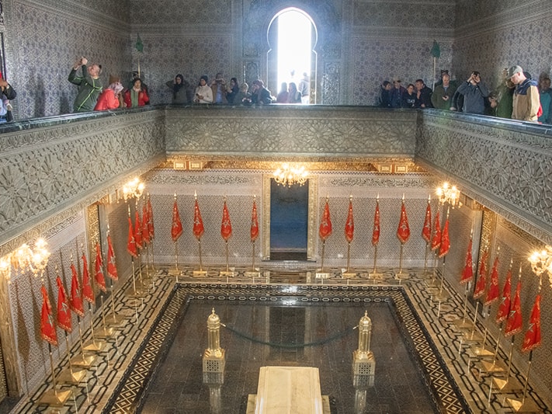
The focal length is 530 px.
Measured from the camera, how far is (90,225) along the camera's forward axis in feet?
30.9

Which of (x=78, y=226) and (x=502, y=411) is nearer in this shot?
(x=502, y=411)

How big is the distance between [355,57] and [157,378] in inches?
335

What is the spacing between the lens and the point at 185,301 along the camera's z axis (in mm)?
10371

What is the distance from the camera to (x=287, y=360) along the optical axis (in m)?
8.23

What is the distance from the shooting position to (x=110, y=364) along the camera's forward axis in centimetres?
770

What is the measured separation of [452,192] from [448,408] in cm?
495

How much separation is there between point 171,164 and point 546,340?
26.2 ft

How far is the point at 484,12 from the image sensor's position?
34.8ft

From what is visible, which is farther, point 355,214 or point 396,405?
point 355,214

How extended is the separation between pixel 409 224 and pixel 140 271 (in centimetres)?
610

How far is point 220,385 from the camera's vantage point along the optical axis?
750cm

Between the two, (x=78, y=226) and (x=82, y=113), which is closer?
(x=82, y=113)

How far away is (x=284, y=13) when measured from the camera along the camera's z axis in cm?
1248

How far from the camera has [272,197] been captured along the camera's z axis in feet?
39.7

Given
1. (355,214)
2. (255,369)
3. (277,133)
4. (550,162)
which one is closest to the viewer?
(550,162)

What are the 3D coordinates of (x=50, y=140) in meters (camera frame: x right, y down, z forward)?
(-2.23, -0.66, 5.21)

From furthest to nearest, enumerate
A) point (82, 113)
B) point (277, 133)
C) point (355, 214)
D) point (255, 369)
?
point (355, 214), point (277, 133), point (255, 369), point (82, 113)

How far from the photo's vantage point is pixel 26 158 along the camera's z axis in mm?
4749

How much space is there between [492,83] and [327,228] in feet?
14.4

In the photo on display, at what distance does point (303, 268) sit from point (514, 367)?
5.24 metres

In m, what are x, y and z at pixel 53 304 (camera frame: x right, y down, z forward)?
(-3.36, 1.46, 7.96)

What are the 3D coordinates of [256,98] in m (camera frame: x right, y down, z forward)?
(-0.39, -2.18, 10.54)
